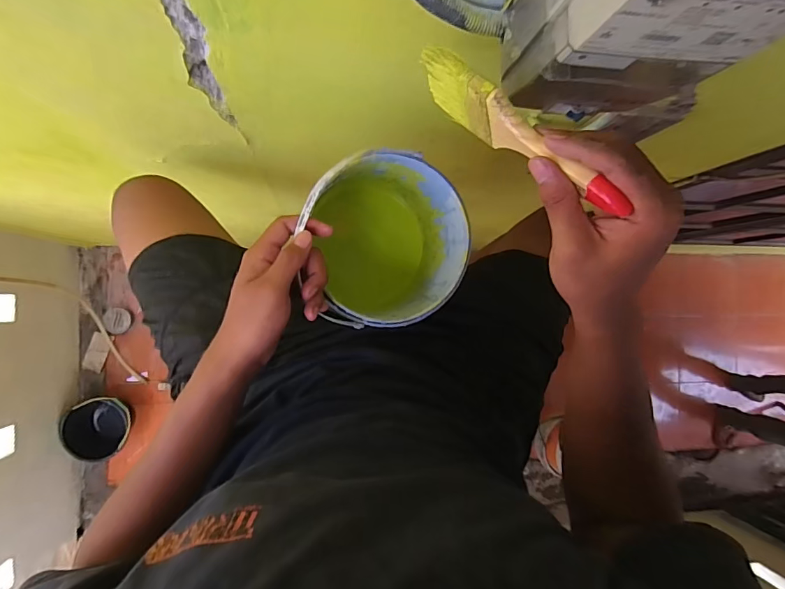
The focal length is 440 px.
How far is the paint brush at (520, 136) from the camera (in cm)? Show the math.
Edge pixels: (420, 59), (624, 218)
Real span across the line of sight ≈ 18.0 cm
Span in the image = √((624 − 420)² + (218 − 59)²) = 259 px
Depth = focal length × real span ÷ span in the image = 440 × 18.0 ÷ 259 = 30.6 cm
